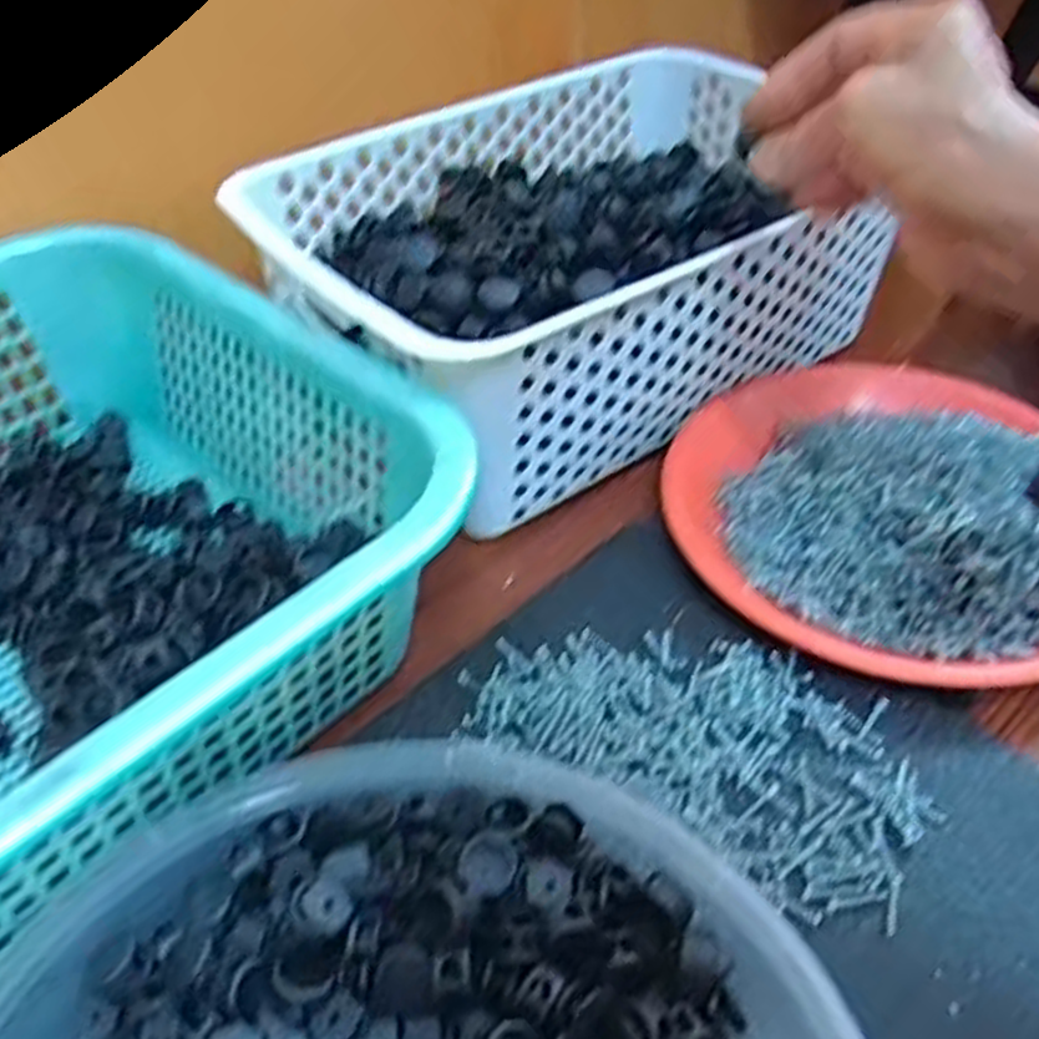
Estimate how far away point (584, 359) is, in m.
0.440
